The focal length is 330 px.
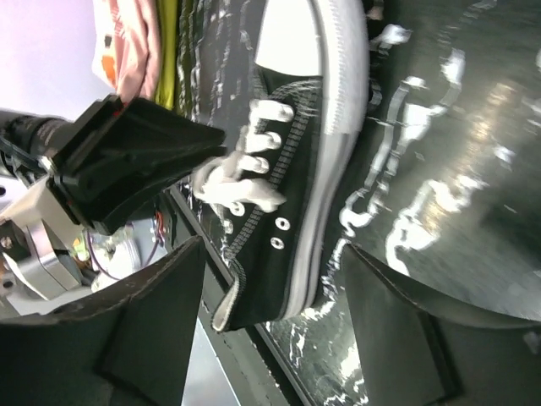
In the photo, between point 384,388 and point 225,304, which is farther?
point 225,304

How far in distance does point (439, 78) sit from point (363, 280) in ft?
0.36

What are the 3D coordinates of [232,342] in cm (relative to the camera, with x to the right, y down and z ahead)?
(-5.5, 17.8, 43.0)

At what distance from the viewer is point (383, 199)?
0.20 meters

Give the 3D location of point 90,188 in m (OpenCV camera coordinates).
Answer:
(-0.128, -0.013, 0.229)

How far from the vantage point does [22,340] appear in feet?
0.15

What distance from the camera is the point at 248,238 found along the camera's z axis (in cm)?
22.2

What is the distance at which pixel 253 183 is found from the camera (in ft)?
0.65

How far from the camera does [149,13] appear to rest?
1.304ft

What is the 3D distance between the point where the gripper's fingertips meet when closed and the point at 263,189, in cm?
5.9

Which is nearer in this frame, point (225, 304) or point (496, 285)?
point (496, 285)

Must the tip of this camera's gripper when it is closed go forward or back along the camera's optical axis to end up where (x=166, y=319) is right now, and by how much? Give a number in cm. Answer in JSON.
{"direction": "back", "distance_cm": 5.1}

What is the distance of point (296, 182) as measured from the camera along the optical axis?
20.7cm

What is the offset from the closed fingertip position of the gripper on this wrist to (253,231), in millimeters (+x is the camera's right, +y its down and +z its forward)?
(-12, -3, 70)

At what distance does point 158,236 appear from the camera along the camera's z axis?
66.5 centimetres

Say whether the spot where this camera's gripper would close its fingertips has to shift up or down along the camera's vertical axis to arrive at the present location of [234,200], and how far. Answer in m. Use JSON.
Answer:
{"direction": "up", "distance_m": 0.023}

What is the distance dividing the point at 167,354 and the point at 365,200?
0.493ft

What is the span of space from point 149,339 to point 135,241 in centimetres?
87.2

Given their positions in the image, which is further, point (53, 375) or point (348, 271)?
point (348, 271)

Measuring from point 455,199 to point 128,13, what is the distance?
455 mm

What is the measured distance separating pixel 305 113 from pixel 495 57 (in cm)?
9.0

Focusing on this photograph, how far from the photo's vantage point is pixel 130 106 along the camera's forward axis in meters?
0.26

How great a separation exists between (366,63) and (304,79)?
0.04 m

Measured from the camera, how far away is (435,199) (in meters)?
0.17

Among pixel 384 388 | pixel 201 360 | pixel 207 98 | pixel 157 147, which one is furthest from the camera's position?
pixel 201 360

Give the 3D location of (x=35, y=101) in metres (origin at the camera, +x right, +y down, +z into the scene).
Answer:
(-0.508, -0.224, 0.696)

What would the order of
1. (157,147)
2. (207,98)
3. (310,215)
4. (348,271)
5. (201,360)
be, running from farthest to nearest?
1. (201,360)
2. (207,98)
3. (157,147)
4. (310,215)
5. (348,271)
